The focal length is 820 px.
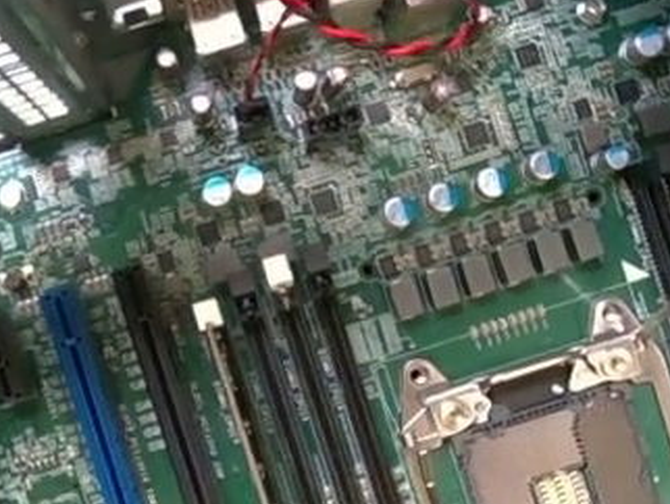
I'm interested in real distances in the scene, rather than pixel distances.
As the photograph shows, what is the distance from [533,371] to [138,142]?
5.03 inches

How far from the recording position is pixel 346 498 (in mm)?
221

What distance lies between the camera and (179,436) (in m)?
0.213

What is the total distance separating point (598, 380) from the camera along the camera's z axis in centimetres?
23.4

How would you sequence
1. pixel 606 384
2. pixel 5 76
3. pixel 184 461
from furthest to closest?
pixel 606 384
pixel 184 461
pixel 5 76

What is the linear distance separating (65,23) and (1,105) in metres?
0.025

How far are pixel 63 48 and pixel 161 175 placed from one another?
2.15 inches

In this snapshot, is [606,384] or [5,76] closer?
[5,76]

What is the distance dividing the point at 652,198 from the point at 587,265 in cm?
2.5

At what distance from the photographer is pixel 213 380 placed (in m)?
0.225

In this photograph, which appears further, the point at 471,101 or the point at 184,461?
the point at 471,101

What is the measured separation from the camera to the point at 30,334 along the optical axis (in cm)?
22.2

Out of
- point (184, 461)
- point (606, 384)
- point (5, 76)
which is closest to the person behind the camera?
point (5, 76)

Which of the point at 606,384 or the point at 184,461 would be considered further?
the point at 606,384

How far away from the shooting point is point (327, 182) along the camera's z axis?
0.233m

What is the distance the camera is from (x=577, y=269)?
238mm

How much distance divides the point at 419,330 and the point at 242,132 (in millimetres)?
74

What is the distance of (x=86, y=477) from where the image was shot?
220mm

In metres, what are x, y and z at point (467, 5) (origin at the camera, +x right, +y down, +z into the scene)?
(0.034, -0.064, 0.224)

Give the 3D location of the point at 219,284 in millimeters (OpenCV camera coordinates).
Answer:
(-32, 9, 221)

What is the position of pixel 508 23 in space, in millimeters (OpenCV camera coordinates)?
(48, -64, 242)

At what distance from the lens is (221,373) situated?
0.221 m

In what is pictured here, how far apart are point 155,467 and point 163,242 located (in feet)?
0.207
